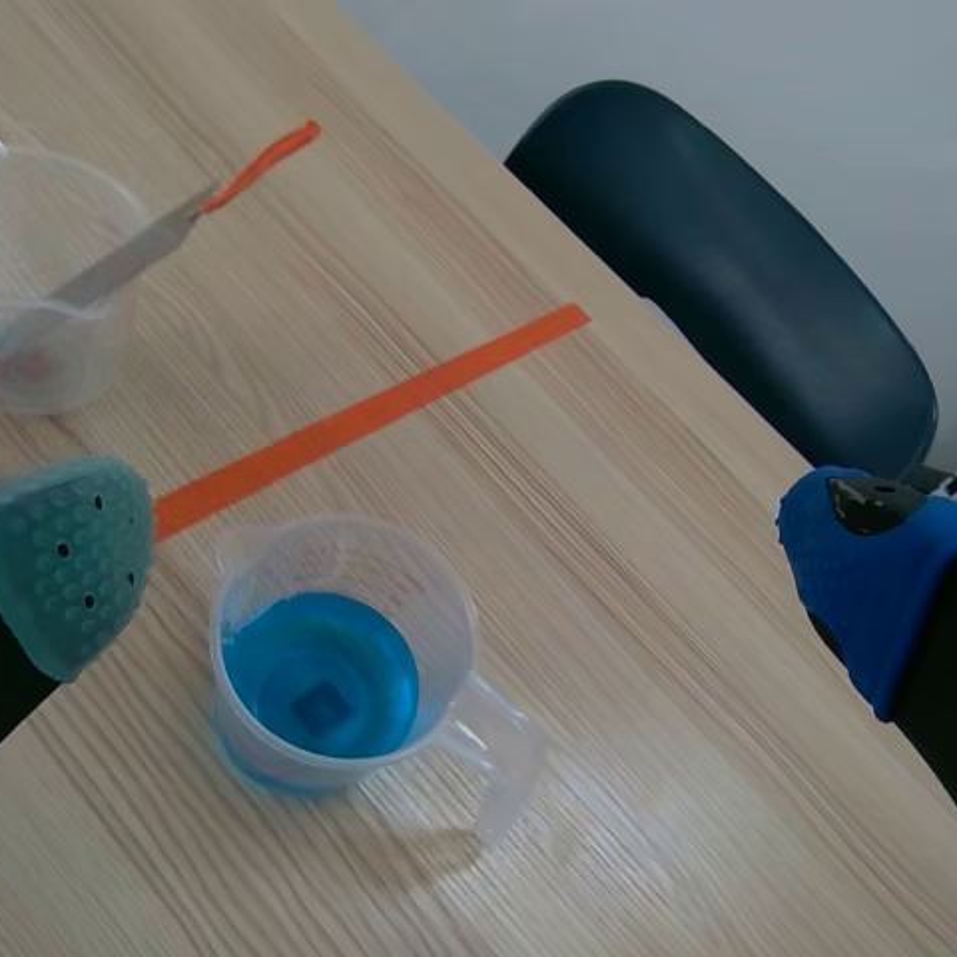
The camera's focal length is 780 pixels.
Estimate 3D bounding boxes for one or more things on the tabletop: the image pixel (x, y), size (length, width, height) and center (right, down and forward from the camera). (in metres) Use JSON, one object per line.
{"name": "clear plastic measuring cup", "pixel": [385, 567], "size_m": [0.178, 0.098, 0.081], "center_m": [-0.045, 0.083, 0.314]}

